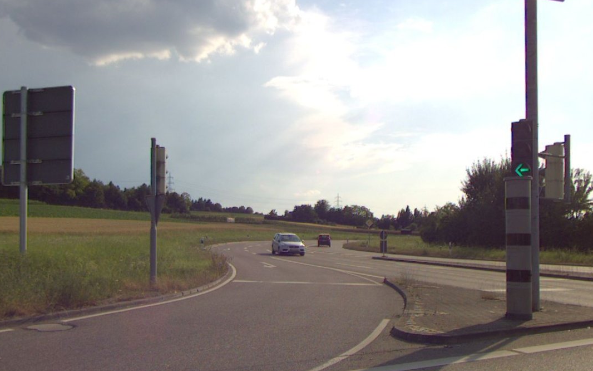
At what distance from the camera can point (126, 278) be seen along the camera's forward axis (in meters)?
12.8

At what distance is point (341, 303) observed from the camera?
11114mm

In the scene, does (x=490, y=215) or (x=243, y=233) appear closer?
(x=490, y=215)

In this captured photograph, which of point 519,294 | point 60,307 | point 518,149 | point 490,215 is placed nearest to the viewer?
point 60,307

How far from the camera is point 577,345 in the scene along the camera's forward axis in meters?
7.62

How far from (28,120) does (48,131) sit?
0.68 meters

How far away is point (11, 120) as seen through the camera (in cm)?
1454

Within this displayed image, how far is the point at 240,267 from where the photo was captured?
819 inches

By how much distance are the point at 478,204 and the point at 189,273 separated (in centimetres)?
4501

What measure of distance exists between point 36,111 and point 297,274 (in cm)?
910

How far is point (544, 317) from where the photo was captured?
9275mm

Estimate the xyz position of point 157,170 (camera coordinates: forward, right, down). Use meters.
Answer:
(13.50, -3.47, -0.36)

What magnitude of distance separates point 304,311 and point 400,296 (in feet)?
11.1

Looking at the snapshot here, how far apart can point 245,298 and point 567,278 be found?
13147 mm

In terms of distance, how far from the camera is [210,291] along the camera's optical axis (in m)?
12.6

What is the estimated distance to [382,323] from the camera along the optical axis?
8658mm

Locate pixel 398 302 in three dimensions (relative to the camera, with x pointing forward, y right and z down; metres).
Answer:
(11.47, 2.10, 2.35)

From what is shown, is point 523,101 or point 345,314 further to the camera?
point 523,101

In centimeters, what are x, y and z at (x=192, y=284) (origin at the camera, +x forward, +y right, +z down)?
(1353, -263, 241)

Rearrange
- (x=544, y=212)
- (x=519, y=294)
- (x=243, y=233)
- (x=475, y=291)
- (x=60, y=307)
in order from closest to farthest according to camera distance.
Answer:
(x=60, y=307)
(x=519, y=294)
(x=475, y=291)
(x=544, y=212)
(x=243, y=233)

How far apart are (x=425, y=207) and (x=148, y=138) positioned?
2523 inches

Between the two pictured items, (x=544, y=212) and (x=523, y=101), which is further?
(x=544, y=212)

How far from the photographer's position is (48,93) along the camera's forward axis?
47.5 ft
